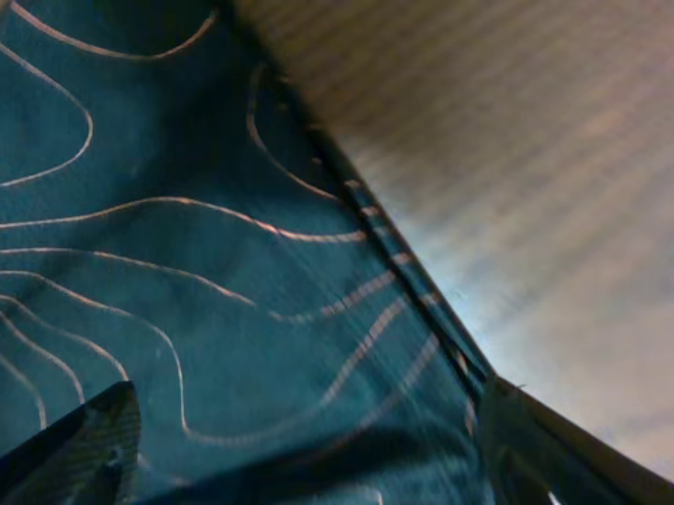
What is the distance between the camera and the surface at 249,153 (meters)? It's about 0.118 m away.
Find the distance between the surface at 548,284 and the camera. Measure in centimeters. I'd estimate 13.7 cm.
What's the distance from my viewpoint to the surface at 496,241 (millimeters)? It's about 131 mm away.
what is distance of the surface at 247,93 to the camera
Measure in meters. It's about 0.112 m away.
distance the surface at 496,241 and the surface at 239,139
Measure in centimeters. Roughly 7.6 cm.
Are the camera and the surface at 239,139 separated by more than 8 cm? Yes.
